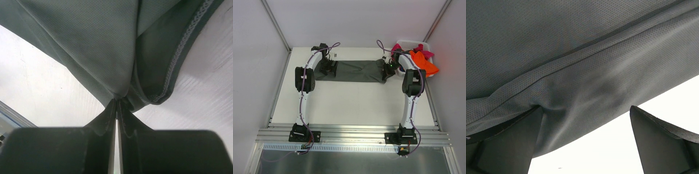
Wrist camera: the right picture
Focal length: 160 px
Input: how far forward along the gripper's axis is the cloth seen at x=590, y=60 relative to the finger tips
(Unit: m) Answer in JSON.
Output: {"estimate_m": 0.022}
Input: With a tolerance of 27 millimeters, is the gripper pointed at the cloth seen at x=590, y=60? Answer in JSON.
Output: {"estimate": false}
